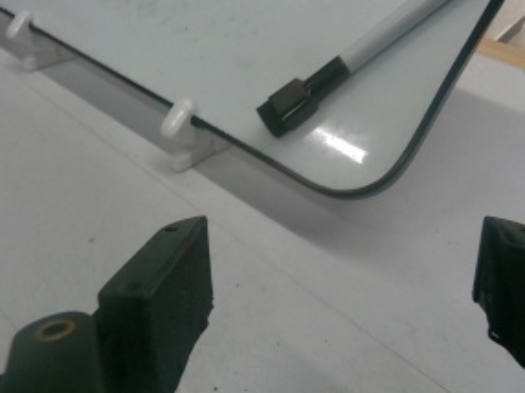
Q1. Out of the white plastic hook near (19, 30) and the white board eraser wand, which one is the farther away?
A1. white plastic hook

